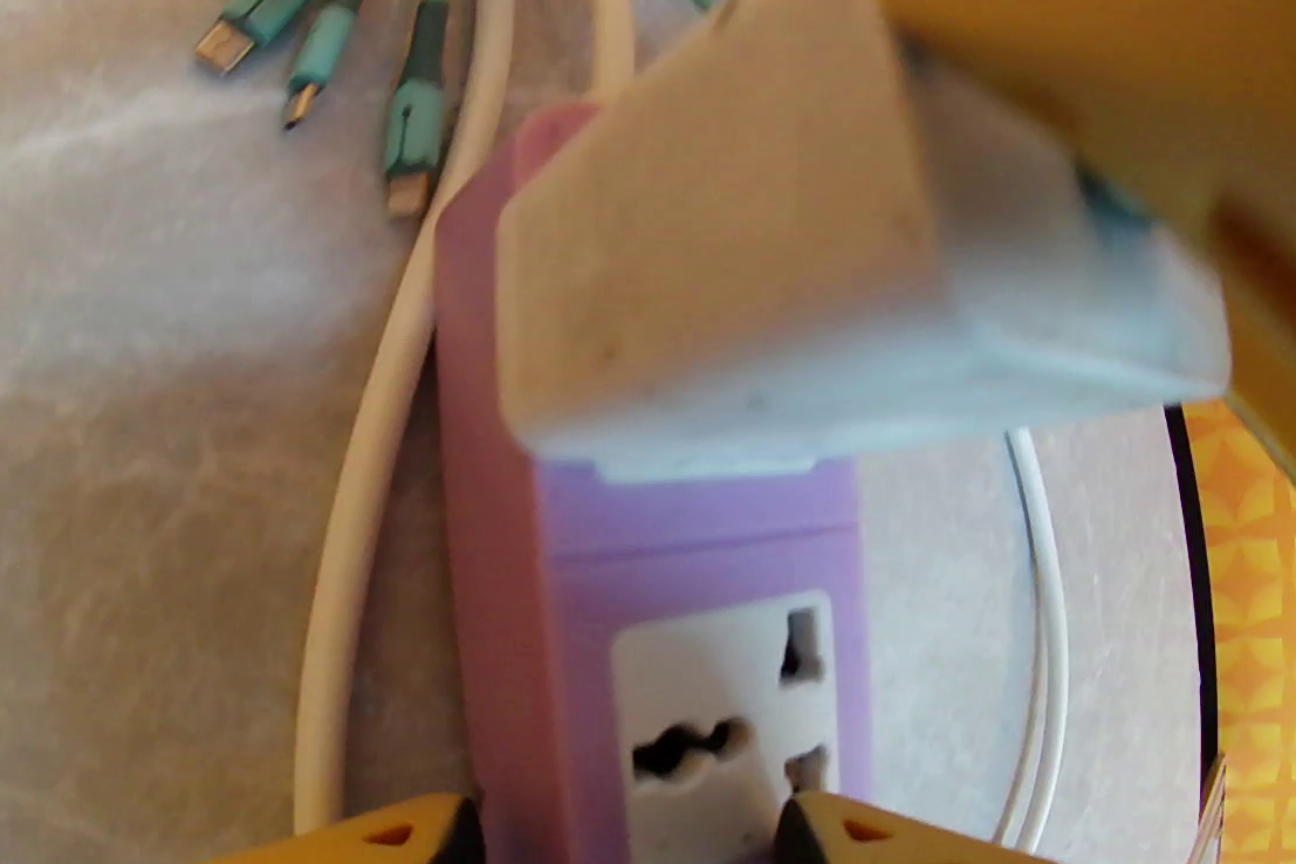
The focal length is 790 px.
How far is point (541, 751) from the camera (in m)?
0.09
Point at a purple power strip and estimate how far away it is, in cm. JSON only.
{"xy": [563, 561], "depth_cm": 8.7}
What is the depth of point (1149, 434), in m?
0.31
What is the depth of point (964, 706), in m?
0.18
